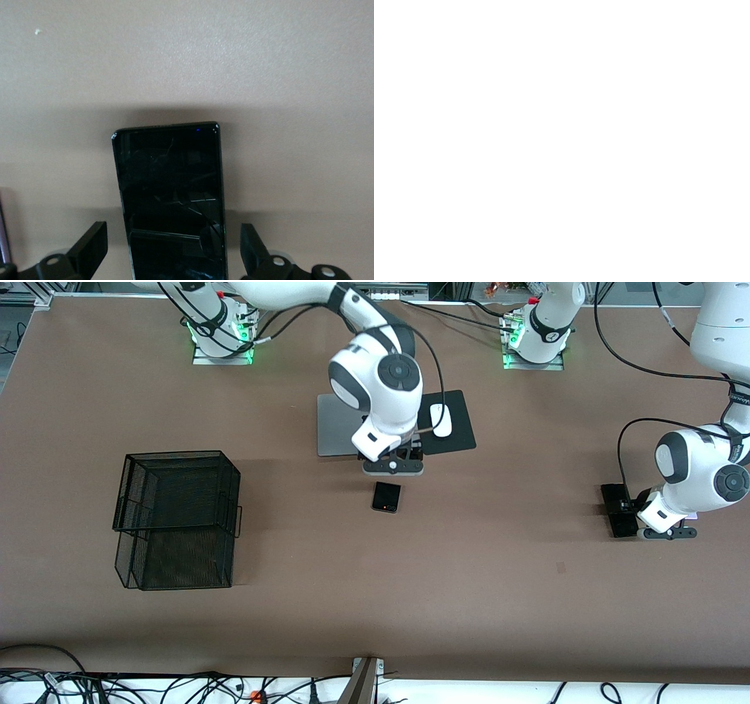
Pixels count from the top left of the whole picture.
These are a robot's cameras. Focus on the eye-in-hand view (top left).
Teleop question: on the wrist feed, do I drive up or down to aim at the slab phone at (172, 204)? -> Shift up, then it points at the slab phone at (172, 204).
